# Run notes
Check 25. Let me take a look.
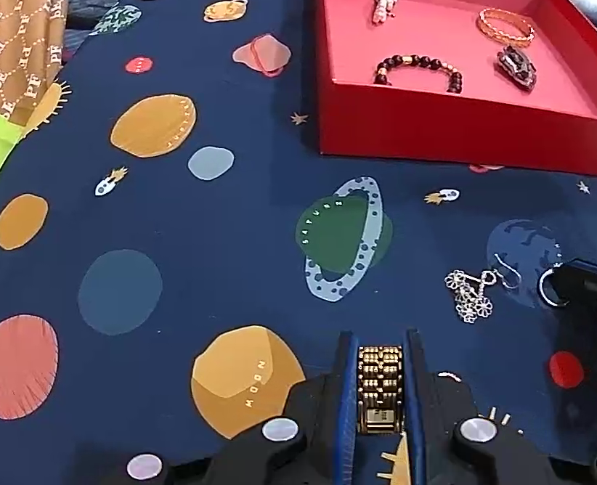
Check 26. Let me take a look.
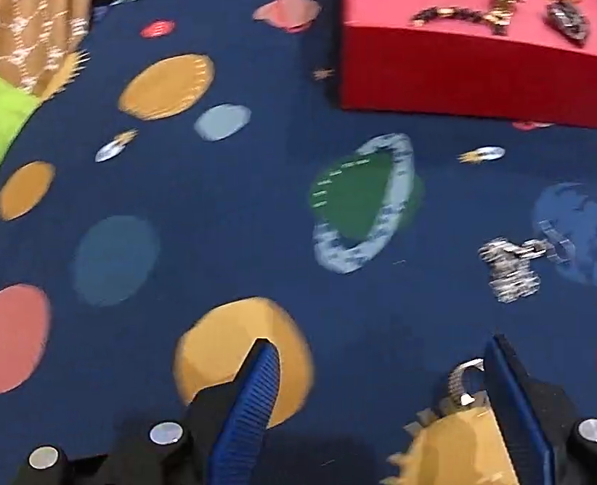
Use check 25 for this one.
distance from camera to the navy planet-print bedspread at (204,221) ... 21 cm
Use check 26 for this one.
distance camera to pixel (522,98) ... 19 cm
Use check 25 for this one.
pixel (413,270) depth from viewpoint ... 21 cm
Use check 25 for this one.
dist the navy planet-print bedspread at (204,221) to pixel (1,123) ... 21 cm
